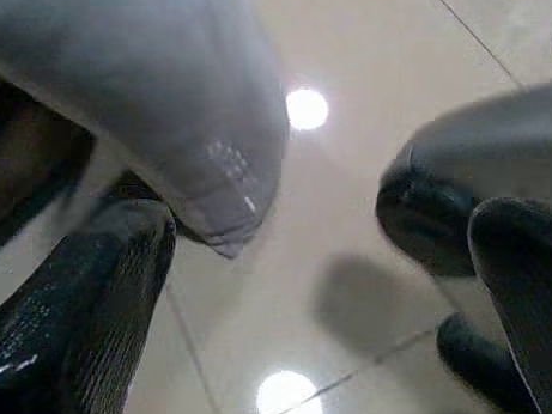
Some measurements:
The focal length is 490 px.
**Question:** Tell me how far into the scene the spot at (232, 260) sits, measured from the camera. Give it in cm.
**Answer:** That's 57.6 centimeters.

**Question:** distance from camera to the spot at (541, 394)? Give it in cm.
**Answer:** I'd say 8.2 centimeters.

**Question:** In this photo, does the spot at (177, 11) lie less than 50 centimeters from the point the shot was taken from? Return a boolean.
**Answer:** true

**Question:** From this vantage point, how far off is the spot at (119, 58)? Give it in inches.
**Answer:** Roughly 12.0 inches.

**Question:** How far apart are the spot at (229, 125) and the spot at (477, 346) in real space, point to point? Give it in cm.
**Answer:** About 34.4 centimeters, straight-line.

